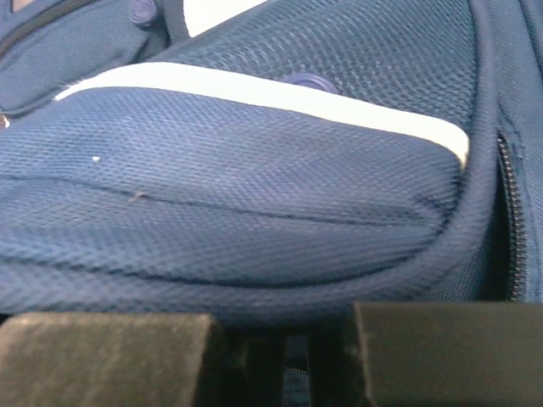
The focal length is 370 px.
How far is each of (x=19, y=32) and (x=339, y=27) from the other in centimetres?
20.8

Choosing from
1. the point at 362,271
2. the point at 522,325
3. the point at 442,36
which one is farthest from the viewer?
the point at 442,36

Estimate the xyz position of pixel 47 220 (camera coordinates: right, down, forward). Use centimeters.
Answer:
(-3.7, 0.3, 6.4)

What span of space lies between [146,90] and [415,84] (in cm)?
5.7

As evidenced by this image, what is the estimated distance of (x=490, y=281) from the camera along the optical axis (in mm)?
84

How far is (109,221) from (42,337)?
0.031 meters

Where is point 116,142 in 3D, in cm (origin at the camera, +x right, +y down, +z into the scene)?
(-2.8, -1.1, 6.9)

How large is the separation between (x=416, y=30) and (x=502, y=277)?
6.3cm

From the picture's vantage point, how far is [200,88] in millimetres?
73

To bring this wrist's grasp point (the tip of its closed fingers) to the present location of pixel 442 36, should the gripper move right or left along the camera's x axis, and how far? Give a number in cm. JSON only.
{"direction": "right", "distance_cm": 3.6}

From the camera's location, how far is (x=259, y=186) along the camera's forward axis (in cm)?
6.7

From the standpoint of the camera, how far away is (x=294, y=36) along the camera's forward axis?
0.080m

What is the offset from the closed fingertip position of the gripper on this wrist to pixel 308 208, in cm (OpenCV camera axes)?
(0.2, -1.8, -8.4)

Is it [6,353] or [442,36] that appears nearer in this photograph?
[6,353]

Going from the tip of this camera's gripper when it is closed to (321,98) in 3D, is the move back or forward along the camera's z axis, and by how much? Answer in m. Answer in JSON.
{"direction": "back", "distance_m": 0.074}

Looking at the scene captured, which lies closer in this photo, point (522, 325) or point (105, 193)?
point (522, 325)

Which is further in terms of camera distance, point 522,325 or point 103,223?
point 103,223

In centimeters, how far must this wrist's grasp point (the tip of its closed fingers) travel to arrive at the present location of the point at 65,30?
16.3

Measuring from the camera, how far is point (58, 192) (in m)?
0.066

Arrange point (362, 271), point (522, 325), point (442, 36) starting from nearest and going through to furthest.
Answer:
1. point (522, 325)
2. point (362, 271)
3. point (442, 36)

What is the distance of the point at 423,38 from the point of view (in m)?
0.084

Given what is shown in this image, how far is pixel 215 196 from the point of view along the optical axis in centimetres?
6.6

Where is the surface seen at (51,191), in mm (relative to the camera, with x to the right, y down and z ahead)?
(-38, -2, 66)

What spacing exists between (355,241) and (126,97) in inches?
2.01

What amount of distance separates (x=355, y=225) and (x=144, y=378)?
0.043 meters

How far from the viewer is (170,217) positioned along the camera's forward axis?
0.065 m

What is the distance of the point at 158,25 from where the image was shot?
0.182m
